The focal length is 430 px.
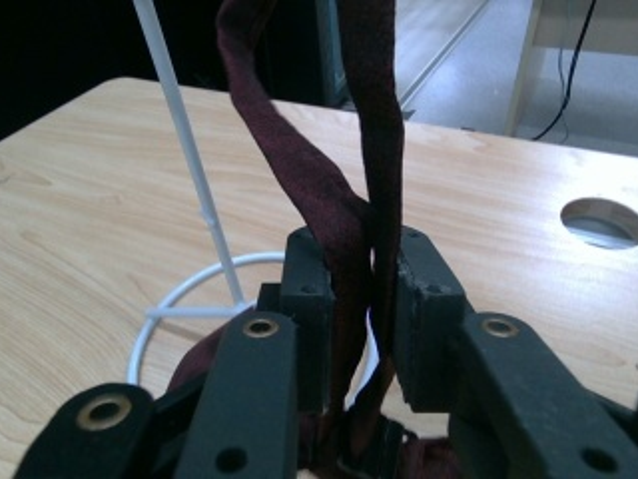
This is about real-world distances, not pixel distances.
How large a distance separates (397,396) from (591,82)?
1918mm

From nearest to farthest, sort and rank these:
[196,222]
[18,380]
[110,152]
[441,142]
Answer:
[18,380]
[196,222]
[441,142]
[110,152]

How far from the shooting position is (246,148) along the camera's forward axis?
0.382 meters

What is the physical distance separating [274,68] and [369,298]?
1.549 meters

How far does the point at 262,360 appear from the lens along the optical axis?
0.064 m

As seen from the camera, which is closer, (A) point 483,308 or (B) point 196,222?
(A) point 483,308

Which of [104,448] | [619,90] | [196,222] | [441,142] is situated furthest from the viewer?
[619,90]

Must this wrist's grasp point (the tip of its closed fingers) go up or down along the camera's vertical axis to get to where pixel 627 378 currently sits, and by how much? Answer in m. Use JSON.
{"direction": "down", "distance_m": 0.057}

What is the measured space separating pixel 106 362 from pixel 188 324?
0.047 m

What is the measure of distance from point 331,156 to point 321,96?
4.228 ft

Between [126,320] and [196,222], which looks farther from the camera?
[196,222]

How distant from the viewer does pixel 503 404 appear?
0.189 feet

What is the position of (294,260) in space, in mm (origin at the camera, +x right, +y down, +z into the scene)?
(-5, 4, 91)

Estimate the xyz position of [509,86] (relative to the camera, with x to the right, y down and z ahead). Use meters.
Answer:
(0.765, -0.613, 1.731)

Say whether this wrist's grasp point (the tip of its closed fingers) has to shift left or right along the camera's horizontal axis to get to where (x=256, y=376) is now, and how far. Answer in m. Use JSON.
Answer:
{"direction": "left", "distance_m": 0.018}

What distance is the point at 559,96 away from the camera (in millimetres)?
1456

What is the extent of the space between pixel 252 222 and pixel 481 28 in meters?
2.351

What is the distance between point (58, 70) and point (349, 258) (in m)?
0.865

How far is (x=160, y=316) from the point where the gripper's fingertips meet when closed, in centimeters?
17.3

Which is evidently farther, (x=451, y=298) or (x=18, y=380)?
(x=18, y=380)

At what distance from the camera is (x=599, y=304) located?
0.233m

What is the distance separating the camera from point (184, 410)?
6.6 centimetres

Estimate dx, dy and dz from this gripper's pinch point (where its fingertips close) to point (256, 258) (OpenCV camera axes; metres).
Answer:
(-0.049, 0.004, 0.166)

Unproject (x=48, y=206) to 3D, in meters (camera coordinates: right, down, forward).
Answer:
(-0.223, -0.027, 0.355)

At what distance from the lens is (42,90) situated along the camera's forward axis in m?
0.733

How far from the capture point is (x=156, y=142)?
410mm

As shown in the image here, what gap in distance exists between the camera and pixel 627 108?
1523mm
